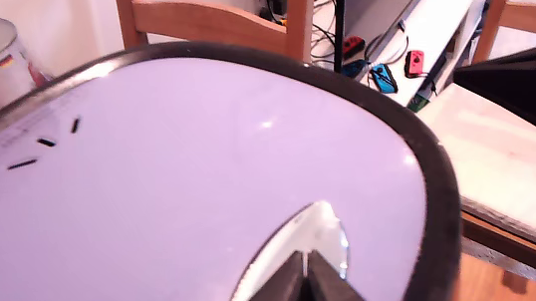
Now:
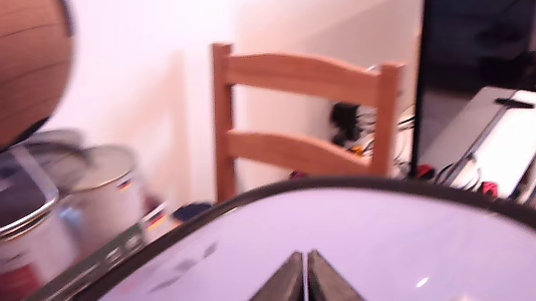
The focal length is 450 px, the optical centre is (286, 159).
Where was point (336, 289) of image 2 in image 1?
on the gripper
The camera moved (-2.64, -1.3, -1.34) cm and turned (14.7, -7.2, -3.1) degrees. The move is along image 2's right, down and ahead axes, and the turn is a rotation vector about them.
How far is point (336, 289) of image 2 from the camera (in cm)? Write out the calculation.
In image 1: it moves with the camera, so can't triangulate
Estimated depth ≈ 10.4 cm
